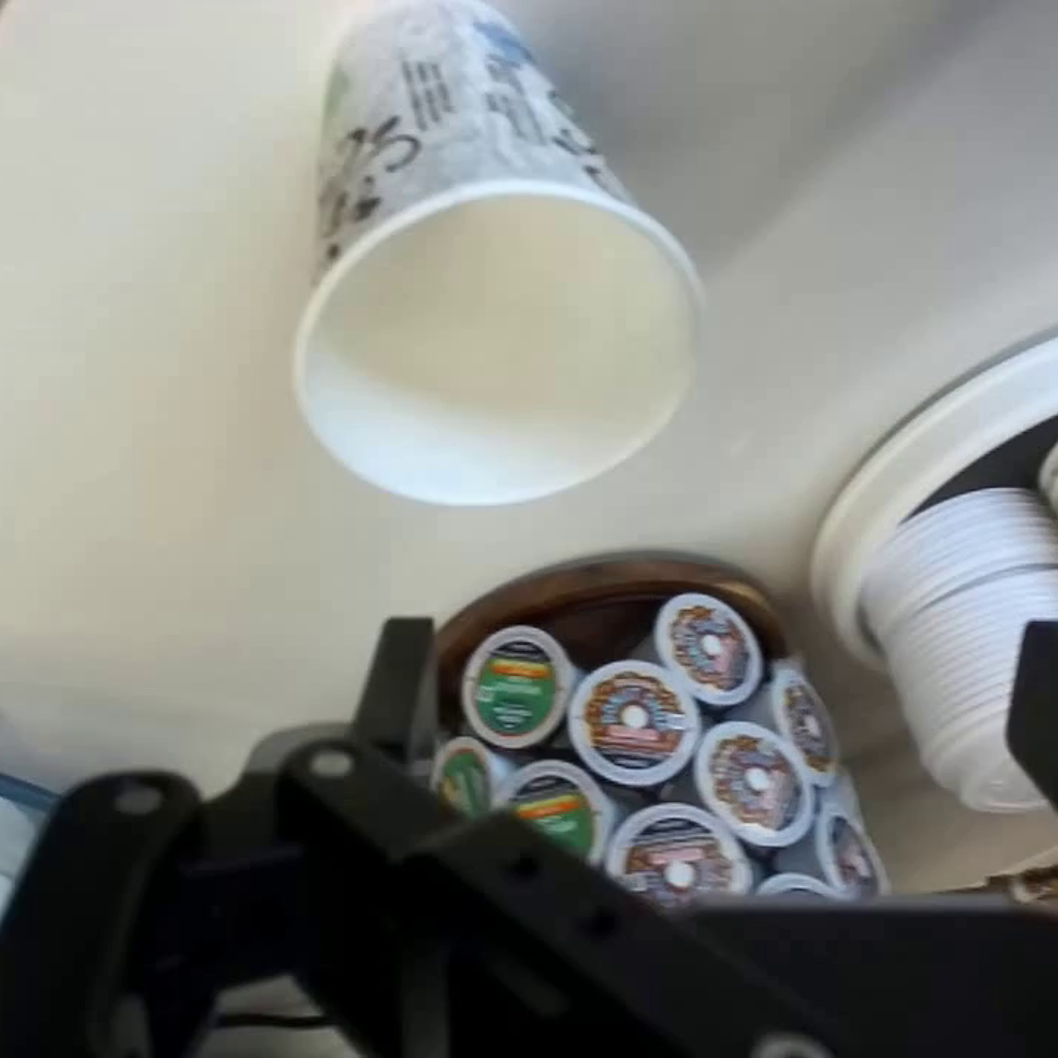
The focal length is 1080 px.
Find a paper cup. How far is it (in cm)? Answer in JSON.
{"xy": [494, 344], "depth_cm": 26.8}
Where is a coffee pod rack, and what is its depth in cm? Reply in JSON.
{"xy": [656, 733], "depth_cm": 41.4}
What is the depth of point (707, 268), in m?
0.36
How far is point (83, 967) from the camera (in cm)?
8.5
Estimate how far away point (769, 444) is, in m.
0.44
